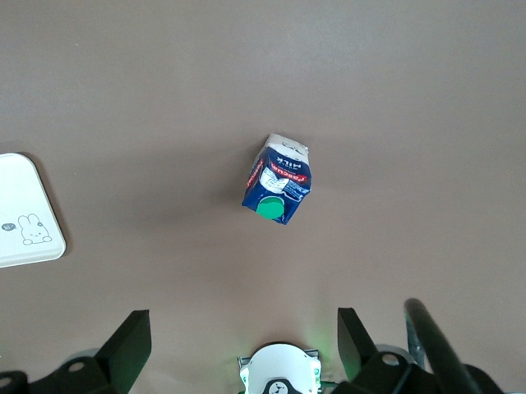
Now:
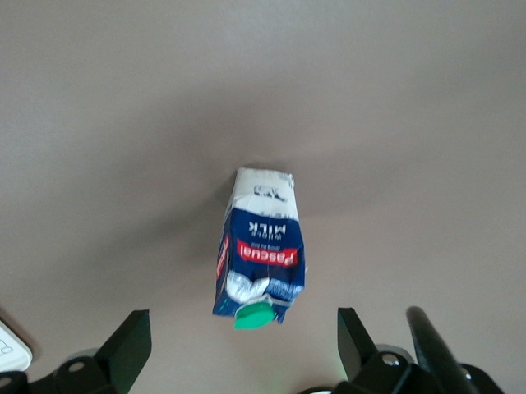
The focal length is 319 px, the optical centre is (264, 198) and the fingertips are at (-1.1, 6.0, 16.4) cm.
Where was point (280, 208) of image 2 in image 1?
[298, 156]
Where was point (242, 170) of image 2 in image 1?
[273, 134]
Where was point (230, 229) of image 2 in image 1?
[265, 154]
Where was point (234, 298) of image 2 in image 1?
[264, 186]
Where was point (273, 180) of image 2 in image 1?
[295, 144]
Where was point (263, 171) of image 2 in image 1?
[288, 138]
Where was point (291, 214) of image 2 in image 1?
[305, 161]
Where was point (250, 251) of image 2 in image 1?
[276, 168]
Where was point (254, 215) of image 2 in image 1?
[281, 154]
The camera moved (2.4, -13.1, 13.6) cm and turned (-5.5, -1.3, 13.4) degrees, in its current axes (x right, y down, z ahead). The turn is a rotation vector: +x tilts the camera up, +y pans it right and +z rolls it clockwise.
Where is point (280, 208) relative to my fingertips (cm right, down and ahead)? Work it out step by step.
Same point in image 1: (298, 156)
Lens distortion: small
Without the rotation = (298, 156) rotated by (5.5, 1.3, -13.4) degrees = (291, 117)
Disparity in y = 117 - 208 = -91 px
Pixels from centre = 117 - 198 = -81 px
Depth = (focal length * move down - pixels from centre * move ahead) / disparity = (319 * (-13.1) - (-81) * 13.6) / (-91) = (-4178.9 - (-1101.6)) / (-91) = -3077.3 / (-91) = 33.8 cm
Right of the camera = (x - centre x) * depth / focal length = (280 - 264) * 33.8 / 319 = 1.7 cm
Down from the camera = (y - centre y) * depth / focal length = (208 - 198) * 33.8 / 319 = 1.1 cm
From the fingertips = (right, down, depth) - fingertips = (1.7, 1.1, 33.8) - (-1.1, 6.0, 16.4) = (2.8, -4.9, 17.4) cm
Between the fingers? no
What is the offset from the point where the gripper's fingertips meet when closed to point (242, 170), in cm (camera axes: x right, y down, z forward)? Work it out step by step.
Same point in image 1: (273, 134)
Lens distortion: small
Without the rotation = (273, 134) rotated by (5.5, 1.3, -13.4) degrees = (261, 100)
Disparity in y = 100 - 170 = -70 px
Pixels from centre = 100 - 198 = -98 px
Depth = (focal length * move down - pixels from centre * move ahead) / disparity = (319 * (-13.1) - (-98) * 13.6) / (-70) = (-4178.9 - (-1332.8)) / (-70) = -2846.1 / (-70) = 40.7 cm
Right of the camera = (x - centre x) * depth / focal length = (242 - 264) * 40.7 / 319 = -2.8 cm
Down from the camera = (y - centre y) * depth / focal length = (170 - 198) * 40.7 / 319 = -3.6 cm
From the fingertips = (right, down, depth) - fingertips = (-2.8, -3.6, 40.7) - (-1.1, 6.0, 16.4) = (-1.7, -9.6, 24.3) cm
Between the fingers? no
